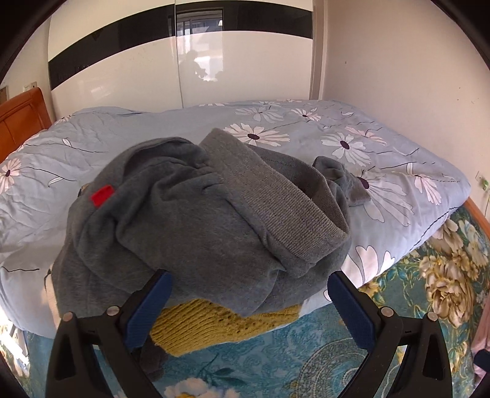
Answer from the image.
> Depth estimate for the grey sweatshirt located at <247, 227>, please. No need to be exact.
The grey sweatshirt located at <247, 227> sits about 15 centimetres away.
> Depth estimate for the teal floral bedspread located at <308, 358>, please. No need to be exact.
The teal floral bedspread located at <308, 358> sits about 19 centimetres away.
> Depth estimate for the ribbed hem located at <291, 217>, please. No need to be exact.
The ribbed hem located at <291, 217> sits about 15 centimetres away.
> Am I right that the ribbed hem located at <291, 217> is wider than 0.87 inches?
Yes.
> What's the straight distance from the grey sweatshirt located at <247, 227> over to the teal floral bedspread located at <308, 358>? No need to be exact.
roughly 20 centimetres
